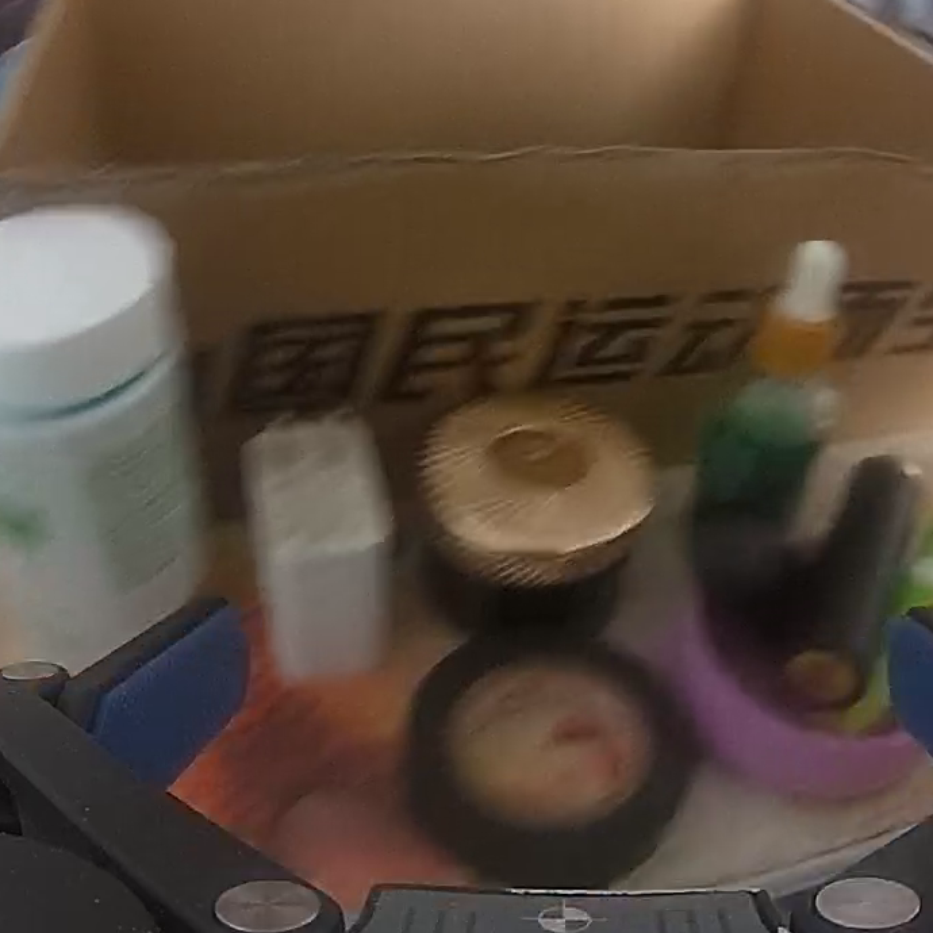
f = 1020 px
Q1. Suppose a coordinate system puts the gold lid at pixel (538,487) at a higher x than the dropper bottle at pixel (764,438). Toward which image side, right or left, does x increase? Answer in JSON.
A1. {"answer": "left"}

Q2. If you stood in front of the camera, facing it, which way, left or right, would you turn your head to look straight at the dropper bottle at pixel (764,438)? Answer in JSON.
A2. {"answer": "left"}

